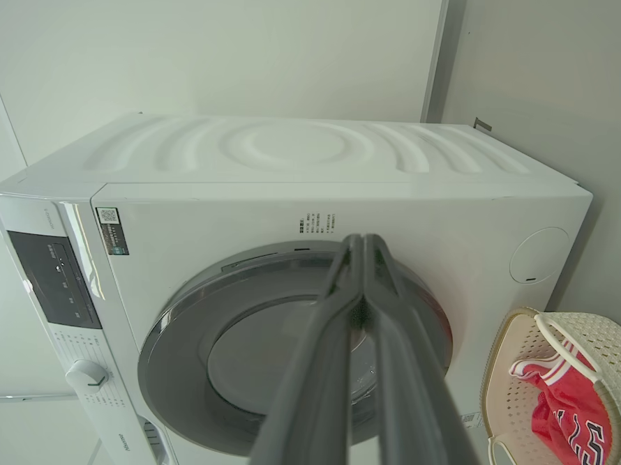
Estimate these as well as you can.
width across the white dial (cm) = 5
